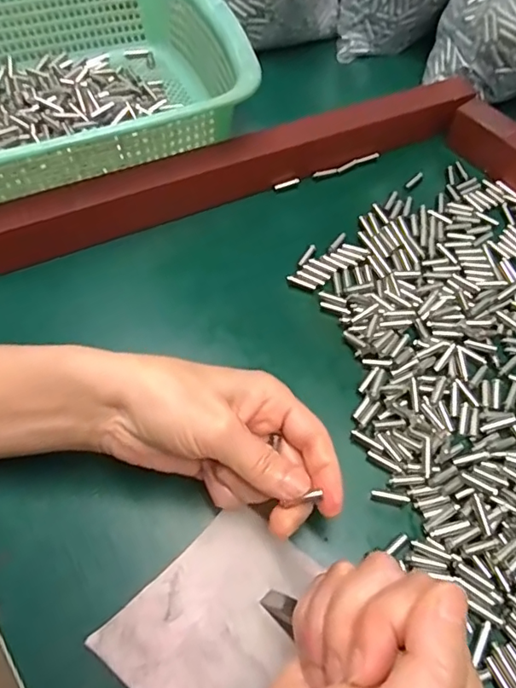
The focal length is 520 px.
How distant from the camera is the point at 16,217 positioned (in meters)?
0.34

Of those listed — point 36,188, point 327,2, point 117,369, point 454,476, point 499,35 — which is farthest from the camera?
point 327,2

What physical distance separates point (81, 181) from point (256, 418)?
0.704ft

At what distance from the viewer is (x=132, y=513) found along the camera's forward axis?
0.29 meters

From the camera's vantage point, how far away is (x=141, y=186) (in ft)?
1.17

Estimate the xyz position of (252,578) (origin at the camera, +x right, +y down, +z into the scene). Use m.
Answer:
(-0.002, 0.116, 0.270)

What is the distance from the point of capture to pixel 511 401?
31.2cm

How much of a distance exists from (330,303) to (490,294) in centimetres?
11.3

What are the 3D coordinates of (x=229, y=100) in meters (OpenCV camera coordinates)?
(-0.019, -0.167, 0.344)

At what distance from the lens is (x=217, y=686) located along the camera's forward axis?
0.812 ft

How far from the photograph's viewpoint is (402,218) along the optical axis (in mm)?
385

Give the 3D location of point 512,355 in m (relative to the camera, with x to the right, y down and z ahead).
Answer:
(0.167, 0.007, 0.327)

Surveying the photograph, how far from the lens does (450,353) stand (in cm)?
32.6

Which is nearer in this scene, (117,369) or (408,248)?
(117,369)

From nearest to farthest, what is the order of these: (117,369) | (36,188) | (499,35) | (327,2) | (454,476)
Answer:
(117,369) < (454,476) < (36,188) < (499,35) < (327,2)

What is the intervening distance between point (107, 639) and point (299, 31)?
0.51 metres

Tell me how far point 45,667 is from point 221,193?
0.986 feet

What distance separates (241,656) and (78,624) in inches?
3.09

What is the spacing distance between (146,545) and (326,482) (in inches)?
4.05

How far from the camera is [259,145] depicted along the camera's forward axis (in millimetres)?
375

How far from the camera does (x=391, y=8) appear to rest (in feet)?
1.50

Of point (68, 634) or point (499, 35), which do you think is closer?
point (68, 634)

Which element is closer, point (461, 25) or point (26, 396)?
point (26, 396)
